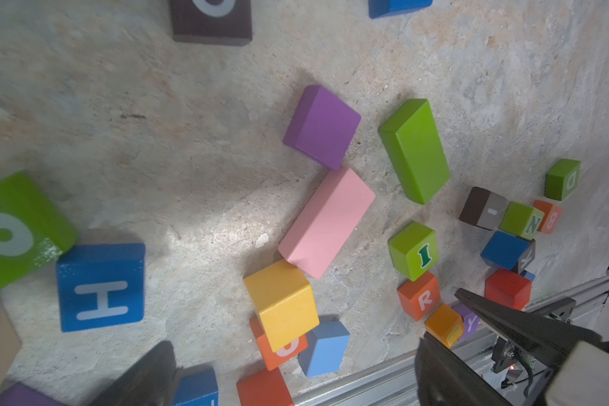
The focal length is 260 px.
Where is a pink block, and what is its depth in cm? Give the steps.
Pixel: (330, 217)
Opposite edges: (296, 266), (358, 176)
Size in pixels = sqrt((358 - 296)**2 + (266 - 176)**2) = 109 px
Actual size ~ 5.8 cm
Distance = focal length * actual size / size in pixels = 260 * 5.8 / 109 = 13.8 cm
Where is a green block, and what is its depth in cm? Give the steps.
Pixel: (408, 133)
Opposite edges: (400, 106), (431, 198)
Size in pixels = sqrt((431 - 400)**2 + (198 - 106)**2) = 97 px
Actual size ~ 6.2 cm
Distance = focal length * actual size / size in pixels = 260 * 6.2 / 97 = 16.6 cm
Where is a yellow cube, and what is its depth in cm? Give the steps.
Pixel: (280, 290)
Opposite edges: (258, 314), (312, 292)
Size in pixels = sqrt((312 - 258)**2 + (314 - 292)**2) = 58 px
Actual size ~ 2.9 cm
Distance = focal length * actual size / size in pixels = 260 * 2.9 / 58 = 13.0 cm
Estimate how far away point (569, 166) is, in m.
0.267
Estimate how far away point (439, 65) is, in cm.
16.7
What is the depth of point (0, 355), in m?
0.098
